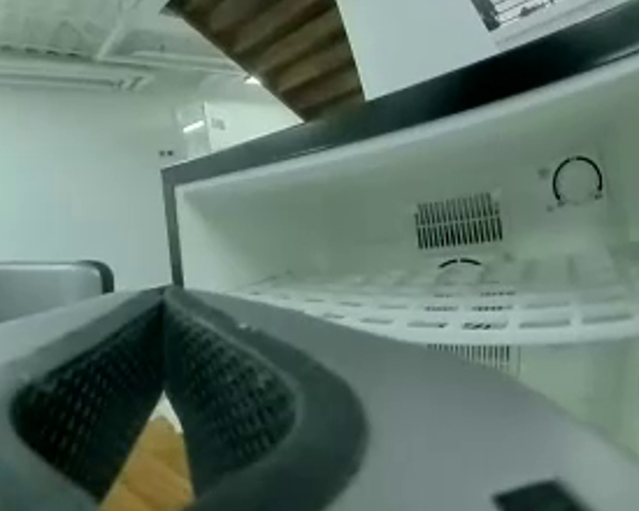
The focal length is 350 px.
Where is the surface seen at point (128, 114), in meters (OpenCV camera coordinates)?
(-1.919, -1.400, 3.081)

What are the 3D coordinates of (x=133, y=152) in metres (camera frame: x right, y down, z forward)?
(-1.851, -0.989, 3.154)

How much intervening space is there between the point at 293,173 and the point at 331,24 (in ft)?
8.11

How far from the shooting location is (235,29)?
7.730ft

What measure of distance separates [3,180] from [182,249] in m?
3.10

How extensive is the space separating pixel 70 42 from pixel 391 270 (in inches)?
132.49

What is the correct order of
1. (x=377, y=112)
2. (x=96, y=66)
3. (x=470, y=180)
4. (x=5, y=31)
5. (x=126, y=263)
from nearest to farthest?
(x=377, y=112) → (x=470, y=180) → (x=5, y=31) → (x=96, y=66) → (x=126, y=263)

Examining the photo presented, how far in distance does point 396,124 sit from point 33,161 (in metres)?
3.35

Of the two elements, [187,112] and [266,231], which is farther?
[187,112]

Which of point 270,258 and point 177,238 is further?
point 270,258

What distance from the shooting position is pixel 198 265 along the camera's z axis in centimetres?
34.5

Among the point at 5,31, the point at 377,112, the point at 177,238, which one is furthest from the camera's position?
the point at 5,31

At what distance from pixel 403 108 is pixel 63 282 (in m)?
0.19

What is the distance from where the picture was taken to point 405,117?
7.71 inches

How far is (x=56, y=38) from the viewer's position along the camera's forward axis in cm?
204.6

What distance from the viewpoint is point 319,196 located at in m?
0.47

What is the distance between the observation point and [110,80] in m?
2.65

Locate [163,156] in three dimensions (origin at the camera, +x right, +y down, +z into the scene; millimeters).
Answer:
(-1628, -1010, 3450)

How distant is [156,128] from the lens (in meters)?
3.37

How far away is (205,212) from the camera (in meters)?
0.34

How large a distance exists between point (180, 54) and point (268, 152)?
3259 mm

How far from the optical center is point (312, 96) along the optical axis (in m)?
2.96

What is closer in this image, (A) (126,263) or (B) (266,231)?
(B) (266,231)
